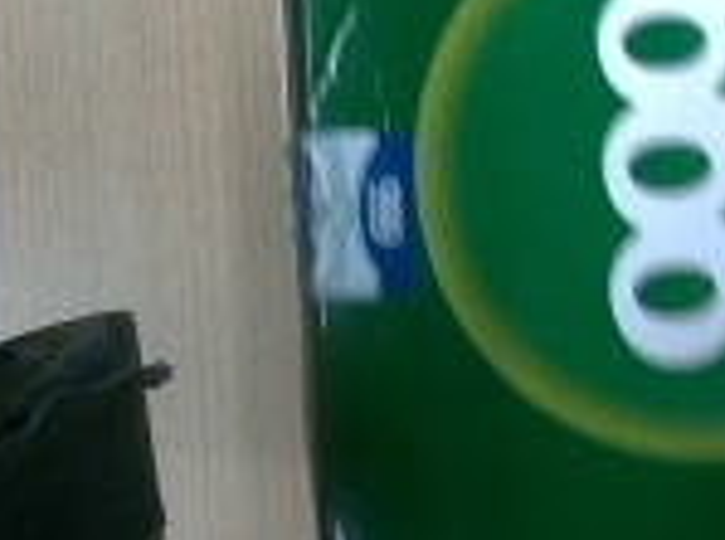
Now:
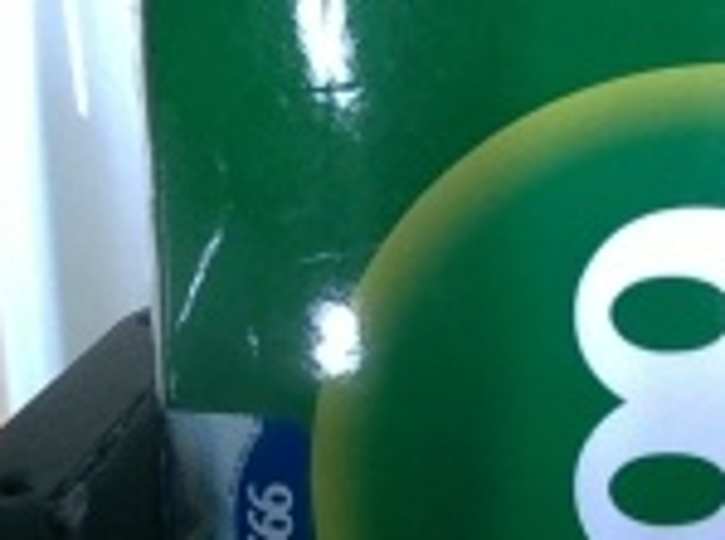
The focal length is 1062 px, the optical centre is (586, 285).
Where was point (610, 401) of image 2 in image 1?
moved
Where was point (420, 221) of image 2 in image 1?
moved
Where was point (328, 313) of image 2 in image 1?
moved
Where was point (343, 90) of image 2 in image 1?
moved
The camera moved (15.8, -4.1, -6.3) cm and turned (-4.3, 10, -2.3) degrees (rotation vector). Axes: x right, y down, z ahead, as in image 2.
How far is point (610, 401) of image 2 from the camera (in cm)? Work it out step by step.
In image 1: it moved, so can't triangulate
Depth ≈ 7.4 cm
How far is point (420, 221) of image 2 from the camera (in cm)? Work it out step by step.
In image 1: it moved, so can't triangulate
Depth ≈ 7.2 cm
